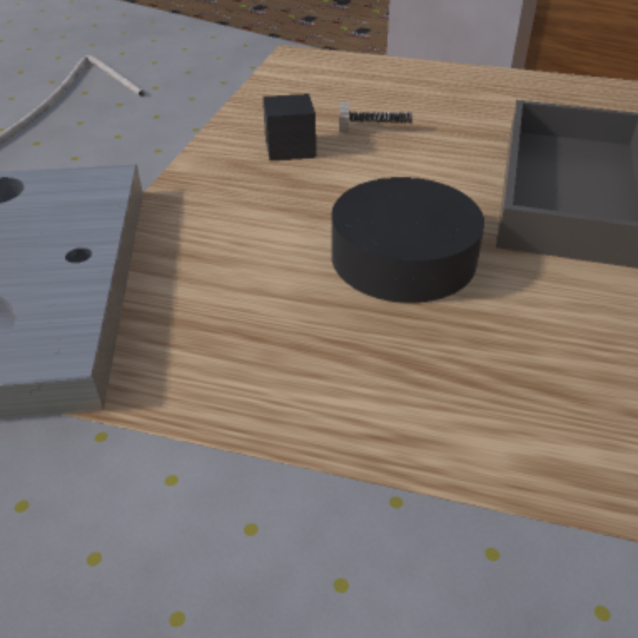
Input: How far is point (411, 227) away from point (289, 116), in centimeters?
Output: around 9.9 cm
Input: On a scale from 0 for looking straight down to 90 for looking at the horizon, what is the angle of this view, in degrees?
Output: around 49°
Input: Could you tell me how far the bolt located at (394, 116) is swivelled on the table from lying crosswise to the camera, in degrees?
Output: around 2°
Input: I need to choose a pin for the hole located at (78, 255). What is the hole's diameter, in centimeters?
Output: around 0.9 cm
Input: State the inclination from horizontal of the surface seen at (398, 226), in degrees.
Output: around 0°
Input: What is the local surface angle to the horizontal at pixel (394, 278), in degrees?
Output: around 90°
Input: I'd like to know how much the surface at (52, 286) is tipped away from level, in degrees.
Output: around 0°
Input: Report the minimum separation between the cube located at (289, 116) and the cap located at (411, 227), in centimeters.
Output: around 5.9 cm
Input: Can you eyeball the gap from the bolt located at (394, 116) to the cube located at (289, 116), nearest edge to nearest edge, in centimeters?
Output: around 1.5 cm
